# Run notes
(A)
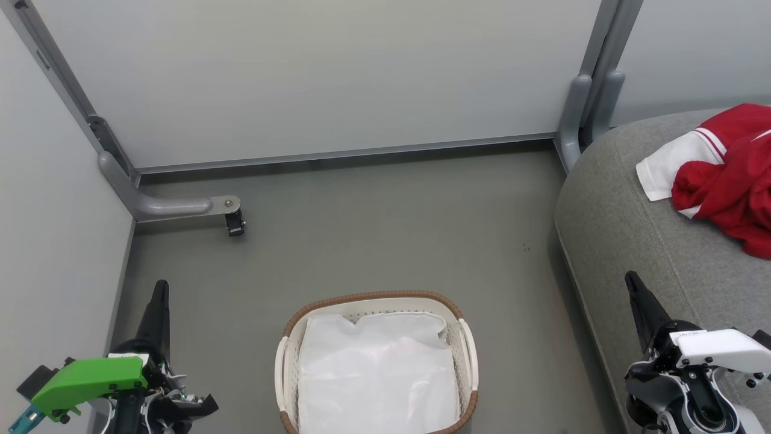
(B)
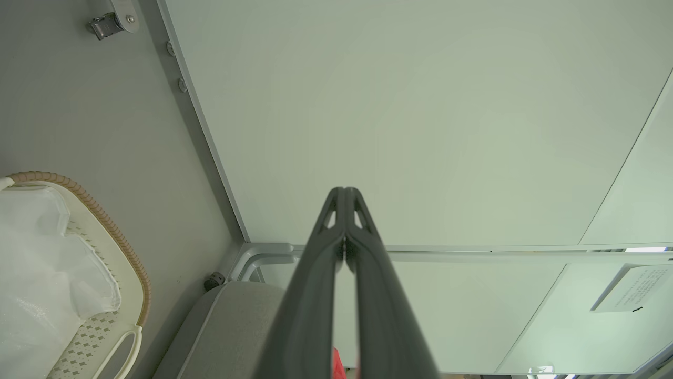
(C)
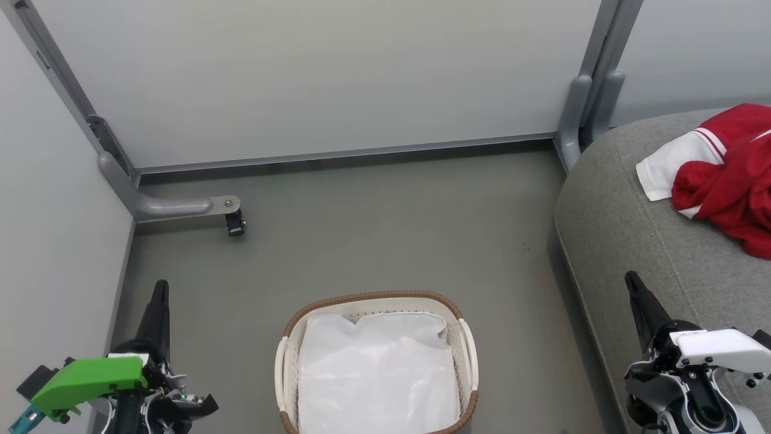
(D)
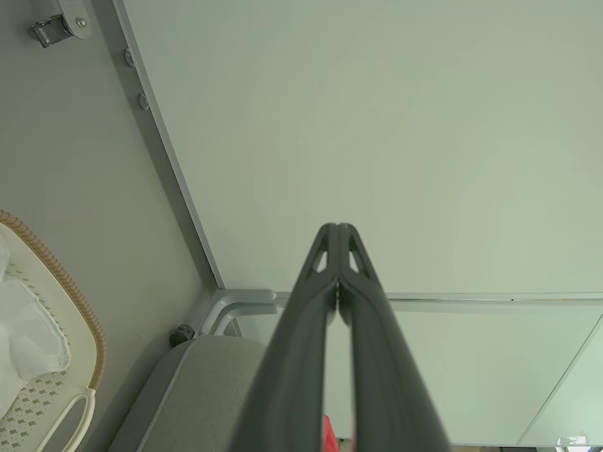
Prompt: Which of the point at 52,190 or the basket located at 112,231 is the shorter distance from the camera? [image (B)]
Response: Should be the point at 52,190.

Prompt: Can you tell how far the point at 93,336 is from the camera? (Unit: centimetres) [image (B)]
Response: That's 38.0 cm.

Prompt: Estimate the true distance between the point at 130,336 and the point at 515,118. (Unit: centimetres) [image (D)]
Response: My estimate is 92.6 cm.

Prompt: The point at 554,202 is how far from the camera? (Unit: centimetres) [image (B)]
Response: 73.1 cm, roughly.

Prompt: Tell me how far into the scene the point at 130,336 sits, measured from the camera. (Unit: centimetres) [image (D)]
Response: Approximately 70.9 cm.

